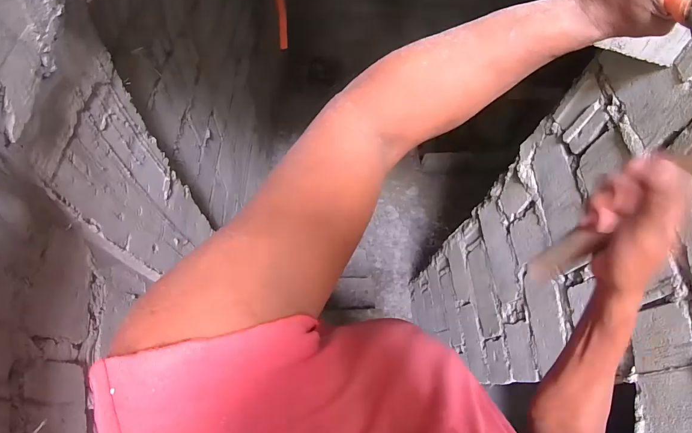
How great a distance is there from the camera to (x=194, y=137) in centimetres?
118.1

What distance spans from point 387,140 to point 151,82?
817 mm

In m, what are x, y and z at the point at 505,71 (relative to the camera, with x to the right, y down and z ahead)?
(0.133, -0.119, 0.269)

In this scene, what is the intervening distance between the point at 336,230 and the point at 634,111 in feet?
2.380

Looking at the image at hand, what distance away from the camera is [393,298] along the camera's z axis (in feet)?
8.928

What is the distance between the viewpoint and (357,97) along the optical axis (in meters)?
0.278

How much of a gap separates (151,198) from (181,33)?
0.526 m

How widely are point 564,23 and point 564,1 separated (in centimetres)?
2.7

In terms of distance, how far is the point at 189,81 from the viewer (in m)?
1.070

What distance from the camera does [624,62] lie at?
0.573 meters

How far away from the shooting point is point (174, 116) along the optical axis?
3.278ft

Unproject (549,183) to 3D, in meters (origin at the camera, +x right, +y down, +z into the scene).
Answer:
(0.584, -0.081, 0.944)

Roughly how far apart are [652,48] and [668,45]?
1.50 inches

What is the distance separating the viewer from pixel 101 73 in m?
0.519

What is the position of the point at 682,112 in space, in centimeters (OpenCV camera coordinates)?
(60.5, -16.2, 43.5)

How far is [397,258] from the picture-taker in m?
2.842

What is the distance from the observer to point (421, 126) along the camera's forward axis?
28.6cm
